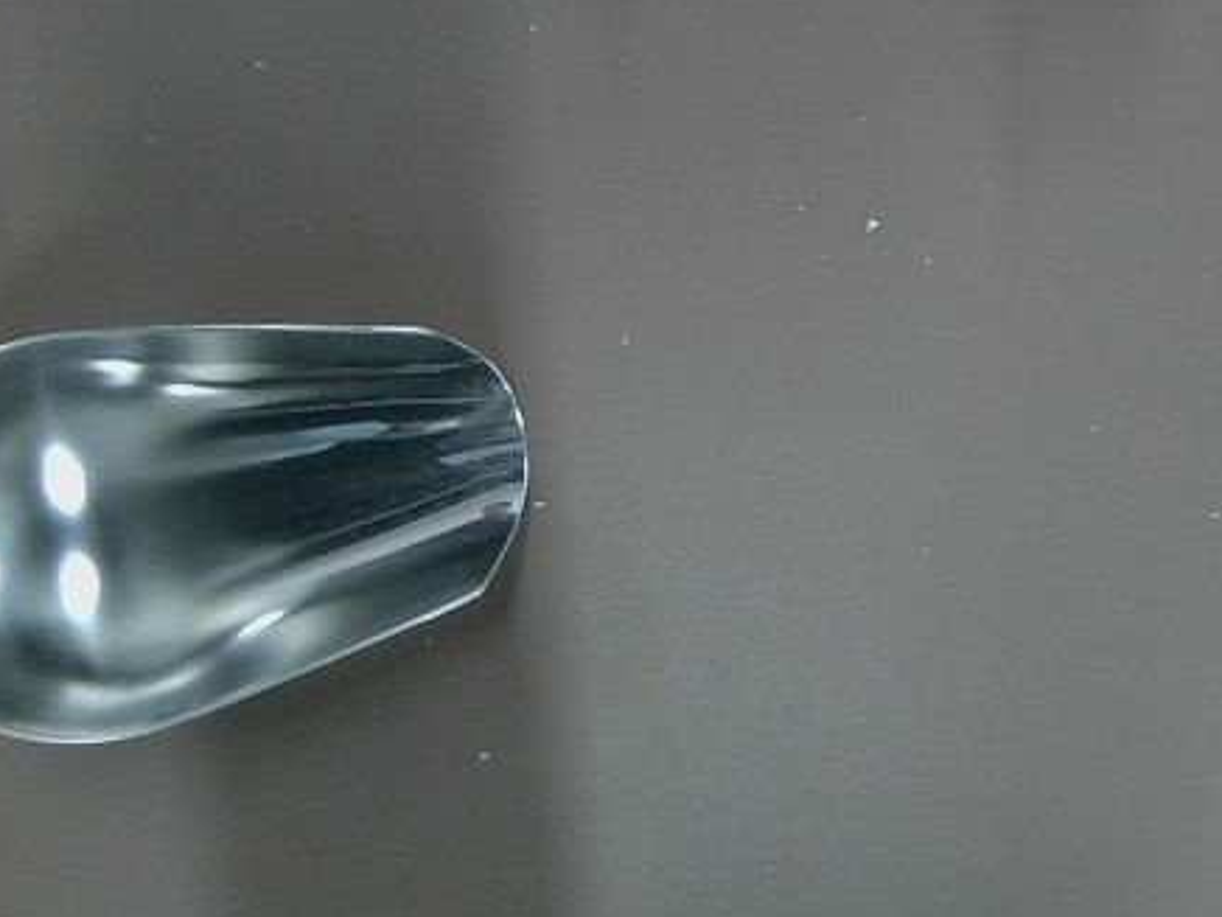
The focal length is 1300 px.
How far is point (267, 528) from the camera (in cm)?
32.7
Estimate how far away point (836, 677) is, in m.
0.348
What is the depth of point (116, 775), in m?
0.348
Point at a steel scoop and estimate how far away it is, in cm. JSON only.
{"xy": [189, 525], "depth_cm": 32.5}
